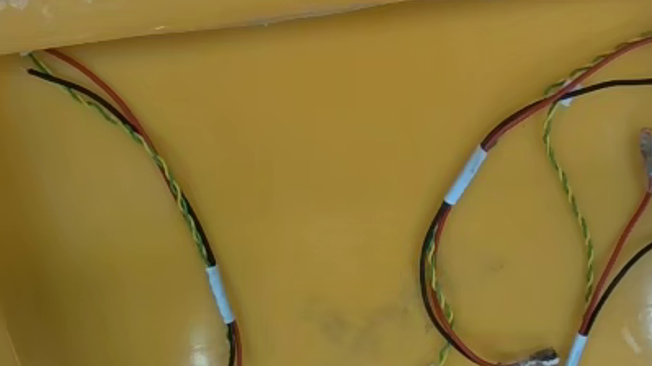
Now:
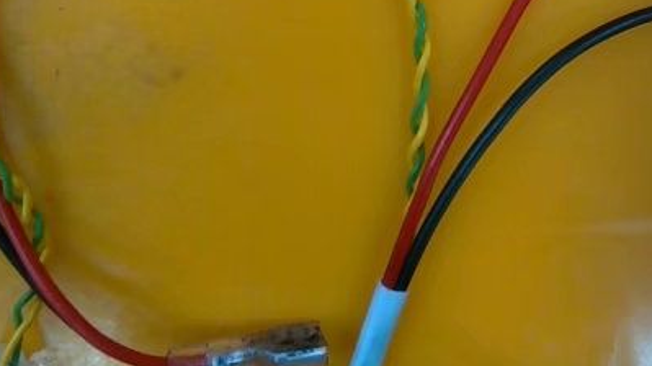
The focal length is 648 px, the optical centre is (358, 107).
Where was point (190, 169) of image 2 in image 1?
[506, 298]
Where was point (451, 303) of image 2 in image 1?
[603, 337]
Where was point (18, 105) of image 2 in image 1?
[446, 282]
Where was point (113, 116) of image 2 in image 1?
[480, 283]
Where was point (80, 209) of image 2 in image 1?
[466, 314]
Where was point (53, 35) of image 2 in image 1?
[460, 259]
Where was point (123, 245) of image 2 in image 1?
[481, 325]
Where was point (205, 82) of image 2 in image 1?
[513, 270]
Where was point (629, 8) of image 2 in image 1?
out of view
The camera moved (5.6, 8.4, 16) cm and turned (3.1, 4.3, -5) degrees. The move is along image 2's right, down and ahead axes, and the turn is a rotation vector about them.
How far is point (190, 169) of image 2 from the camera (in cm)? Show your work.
In image 1: (506, 298)
Lens distortion: small
Corrected for the turn = (506, 298) rotated by (-3.1, -4.3, 5) degrees = (439, 344)
Parallax in x = 439 - 190 = 249 px
Pixels from centre = 439 - 358 = 81 px
Depth = (focal length * move right - pixels from centre * move ahead) / parallax = (648 * 5.6 - 81 * 16) / 249 = (3628.8 - 1296) / 249 = 2332.8 / 249 = 9.4 cm
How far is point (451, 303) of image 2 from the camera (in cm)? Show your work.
In image 1: (603, 337)
Lens distortion: small
Corrected for the turn = (603, 337) rotated by (-3.1, -4.3, 5) degrees = (531, 390)
Parallax in y = 390 - 303 = 87 px
Pixels from centre = 390 - 107 = 283 px
Depth = (focal length * move down - pixels from centre * move ahead) / parallax = (648 * 8.4 - 283 * 16) / 87 = (5443.2 - 4528) / 87 = 915.2 / 87 = 10.5 cm
